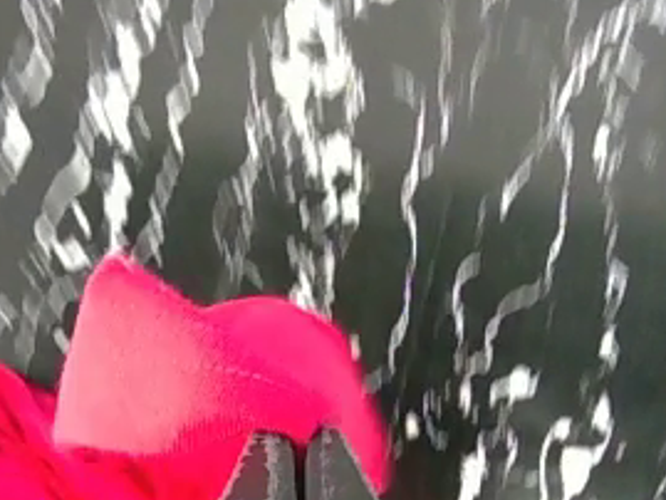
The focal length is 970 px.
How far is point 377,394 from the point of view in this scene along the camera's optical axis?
0.482 m

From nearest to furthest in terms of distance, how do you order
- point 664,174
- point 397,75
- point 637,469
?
point 637,469
point 664,174
point 397,75

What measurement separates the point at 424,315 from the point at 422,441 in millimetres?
63

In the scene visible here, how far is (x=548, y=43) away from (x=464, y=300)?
0.147 m

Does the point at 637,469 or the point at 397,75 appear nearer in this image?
the point at 637,469

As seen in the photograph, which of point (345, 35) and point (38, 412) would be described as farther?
point (345, 35)

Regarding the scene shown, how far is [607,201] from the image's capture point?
19.45 inches

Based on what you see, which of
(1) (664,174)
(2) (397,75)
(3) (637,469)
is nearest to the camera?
(3) (637,469)

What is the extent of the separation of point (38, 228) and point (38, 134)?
56 millimetres

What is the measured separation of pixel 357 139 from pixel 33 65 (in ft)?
0.642

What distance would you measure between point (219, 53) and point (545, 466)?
0.930 feet

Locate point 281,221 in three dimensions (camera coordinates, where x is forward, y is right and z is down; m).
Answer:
(0.514, -0.028, -0.014)

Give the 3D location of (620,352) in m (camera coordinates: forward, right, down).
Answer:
(0.471, 0.139, 0.050)

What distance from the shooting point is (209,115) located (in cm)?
53.8

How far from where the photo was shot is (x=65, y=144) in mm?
545

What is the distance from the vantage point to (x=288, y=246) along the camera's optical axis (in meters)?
0.510

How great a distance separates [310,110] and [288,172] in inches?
1.45

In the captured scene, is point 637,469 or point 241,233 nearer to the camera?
point 637,469

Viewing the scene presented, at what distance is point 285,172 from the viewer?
20.56 inches

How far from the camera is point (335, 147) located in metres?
0.523

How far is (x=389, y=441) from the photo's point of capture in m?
0.474

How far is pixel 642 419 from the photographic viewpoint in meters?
0.461

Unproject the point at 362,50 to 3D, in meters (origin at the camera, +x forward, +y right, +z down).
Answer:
(0.537, 0.016, -0.107)
